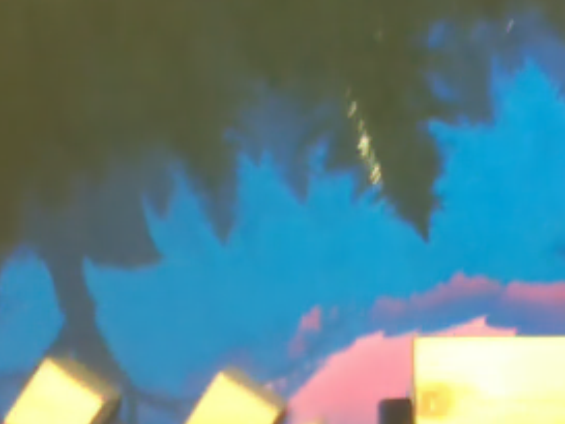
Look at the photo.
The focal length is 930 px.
distance from camera to the surface at <458, 133>:
41.6 cm
the surface at <139, 125> camera range:
43.3 cm
distance the surface at <290, 102> to the surface at <94, 245>:
10.9 cm
depth reading for the surface at <94, 245>:
43.1 cm
the surface at <94, 398> depth from viewpoint:
39.5 cm
depth at the surface at <290, 102>:
42.6 cm
the surface at <512, 100> distance from viewpoint:
41.4 cm
